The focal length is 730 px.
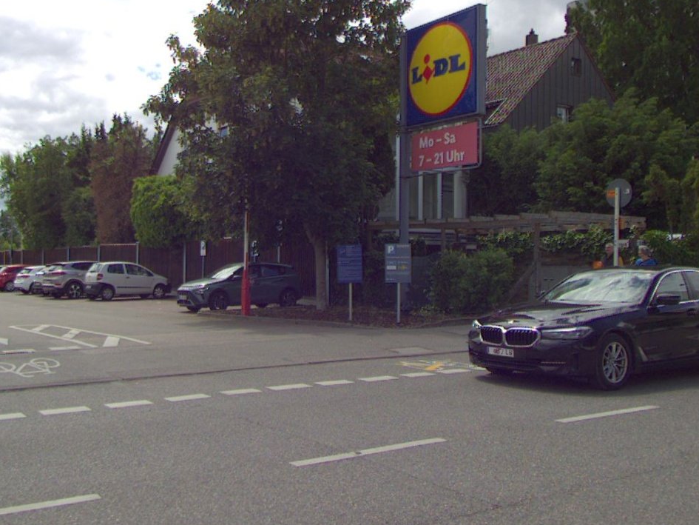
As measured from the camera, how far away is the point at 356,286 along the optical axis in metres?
23.2

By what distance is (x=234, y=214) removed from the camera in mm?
20943

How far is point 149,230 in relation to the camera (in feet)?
105

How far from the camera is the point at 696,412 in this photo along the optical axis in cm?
767

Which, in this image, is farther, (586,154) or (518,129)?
(518,129)

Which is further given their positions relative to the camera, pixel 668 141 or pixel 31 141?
pixel 31 141

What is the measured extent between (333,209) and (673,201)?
11958mm

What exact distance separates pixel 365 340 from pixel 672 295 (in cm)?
496

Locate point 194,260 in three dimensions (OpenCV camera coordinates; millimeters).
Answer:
(-6709, -94, 30824)

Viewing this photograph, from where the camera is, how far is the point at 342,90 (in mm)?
19357

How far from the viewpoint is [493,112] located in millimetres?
32646

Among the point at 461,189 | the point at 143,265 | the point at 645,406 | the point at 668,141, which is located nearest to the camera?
the point at 645,406

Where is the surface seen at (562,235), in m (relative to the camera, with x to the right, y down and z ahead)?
(6.15, -0.78, 22.65)

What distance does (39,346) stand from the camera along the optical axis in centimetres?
1146

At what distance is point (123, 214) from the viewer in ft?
125

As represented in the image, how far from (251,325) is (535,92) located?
2311 cm

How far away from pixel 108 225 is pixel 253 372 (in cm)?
3107

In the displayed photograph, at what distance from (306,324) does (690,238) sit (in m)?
13.2

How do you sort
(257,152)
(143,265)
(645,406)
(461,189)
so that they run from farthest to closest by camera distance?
(461,189) > (143,265) > (257,152) > (645,406)

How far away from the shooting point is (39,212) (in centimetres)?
4327

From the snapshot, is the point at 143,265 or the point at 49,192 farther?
the point at 49,192

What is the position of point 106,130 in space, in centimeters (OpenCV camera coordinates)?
(-1329, -693, 3827)

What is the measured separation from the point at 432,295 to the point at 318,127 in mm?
5595
